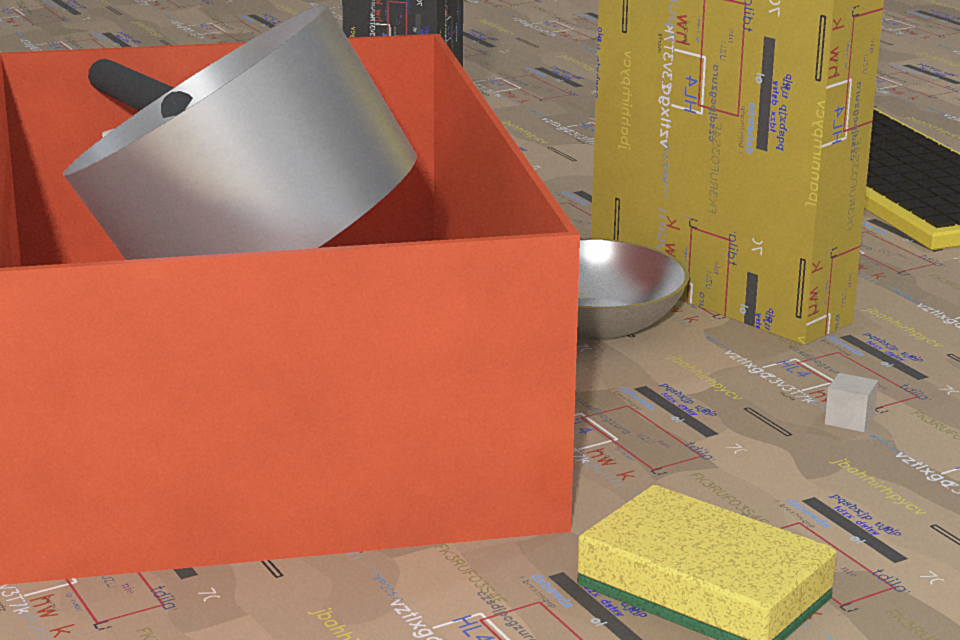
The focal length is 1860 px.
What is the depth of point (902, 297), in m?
1.300
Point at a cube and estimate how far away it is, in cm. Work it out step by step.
Pixel: (851, 402)
Edges: (846, 428), (856, 376)
Span in pixels = sqrt((856 - 846)**2 + (428 - 376)**2) = 53 px
Physical span ~ 3.2 cm
Distance from the camera = focal length * physical span / span in pixels = 1860 * 3.2 / 53 = 112.3 cm
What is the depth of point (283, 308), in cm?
91.1
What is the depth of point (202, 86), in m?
1.087
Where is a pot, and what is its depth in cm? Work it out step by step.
Pixel: (244, 148)
Edges: (73, 186), (388, 108)
Span in pixels = sqrt((388 - 73)**2 + (186 - 108)**2) = 325 px
Physical span ~ 17.1 cm
Distance from the camera = focal length * physical span / span in pixels = 1860 * 17.1 / 325 = 97.9 cm
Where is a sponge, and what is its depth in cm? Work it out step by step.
Pixel: (706, 567)
Edges: (590, 528), (819, 608)
Span in pixels = sqrt((819 - 590)**2 + (608 - 528)**2) = 243 px
Physical span ~ 11.9 cm
Distance from the camera = focal length * physical span / span in pixels = 1860 * 11.9 / 243 = 91.1 cm
